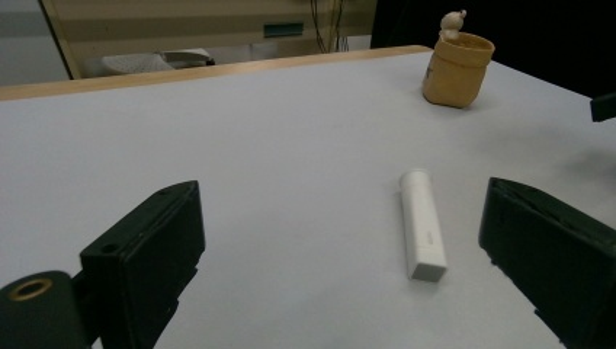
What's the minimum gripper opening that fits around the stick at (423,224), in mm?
About 23 millimeters.

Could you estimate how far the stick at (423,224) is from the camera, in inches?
About 8.4 inches.

